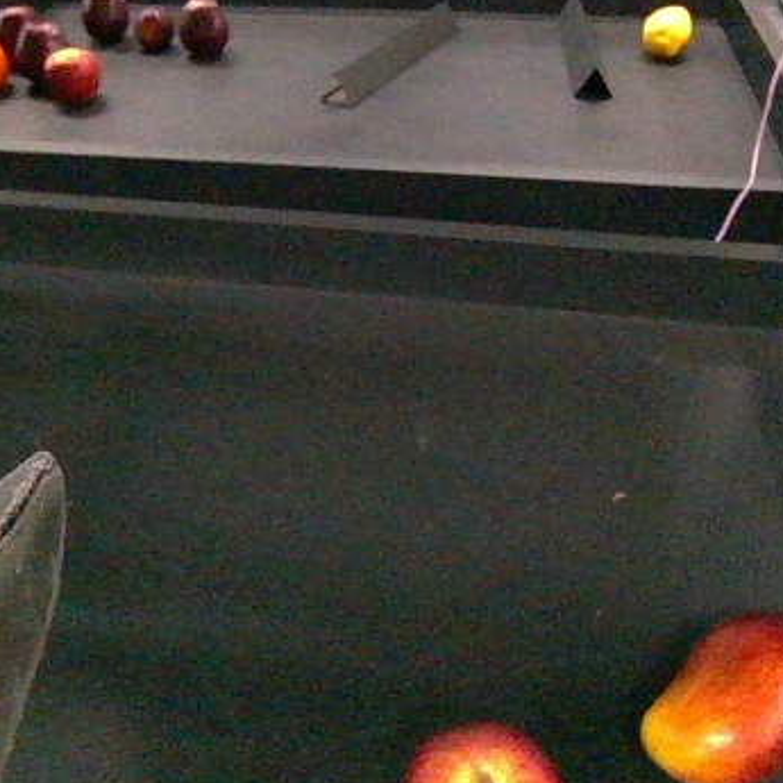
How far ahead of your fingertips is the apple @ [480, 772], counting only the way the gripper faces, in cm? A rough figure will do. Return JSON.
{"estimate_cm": 17}
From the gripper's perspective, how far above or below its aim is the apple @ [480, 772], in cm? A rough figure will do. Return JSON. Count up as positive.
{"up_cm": -32}
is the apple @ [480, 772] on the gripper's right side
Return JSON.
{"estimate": true}
